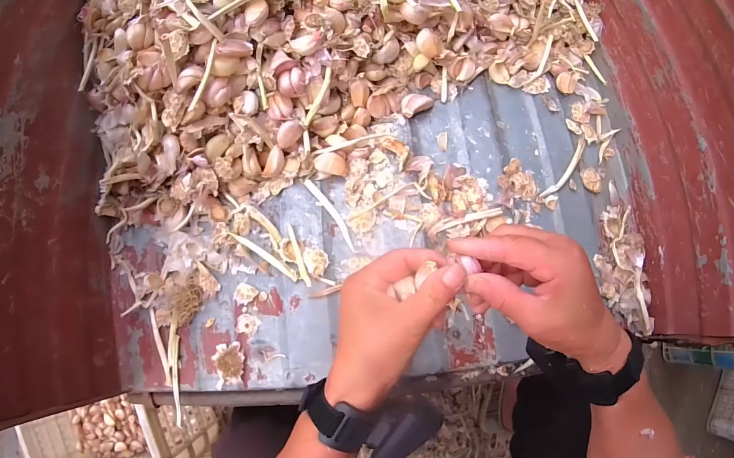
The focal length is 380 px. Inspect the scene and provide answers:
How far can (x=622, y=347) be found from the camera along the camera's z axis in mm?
212

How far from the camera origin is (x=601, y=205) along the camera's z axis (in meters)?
0.37

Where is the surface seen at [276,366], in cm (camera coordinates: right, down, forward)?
(-8.3, 12.2, 32.1)

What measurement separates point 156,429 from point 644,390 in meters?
0.60

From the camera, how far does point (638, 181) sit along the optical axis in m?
0.35

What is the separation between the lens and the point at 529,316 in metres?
0.21

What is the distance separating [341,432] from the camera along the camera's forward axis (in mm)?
228

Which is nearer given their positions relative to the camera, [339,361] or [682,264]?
[339,361]

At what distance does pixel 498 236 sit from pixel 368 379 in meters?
0.12

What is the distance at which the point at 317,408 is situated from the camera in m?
0.24

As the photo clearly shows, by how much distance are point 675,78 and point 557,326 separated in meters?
0.29

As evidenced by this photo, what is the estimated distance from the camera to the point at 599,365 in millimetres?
214

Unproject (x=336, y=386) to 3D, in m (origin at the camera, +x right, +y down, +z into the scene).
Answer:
(-0.021, 0.105, 0.239)

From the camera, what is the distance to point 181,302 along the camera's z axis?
1.060 feet

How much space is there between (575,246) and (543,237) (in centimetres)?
2.2

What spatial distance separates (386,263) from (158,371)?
10.33 inches

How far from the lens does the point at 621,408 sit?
21.4 centimetres

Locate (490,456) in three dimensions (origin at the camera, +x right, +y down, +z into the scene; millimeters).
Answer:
(251, 459, 647)

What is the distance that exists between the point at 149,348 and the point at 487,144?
16.10 inches
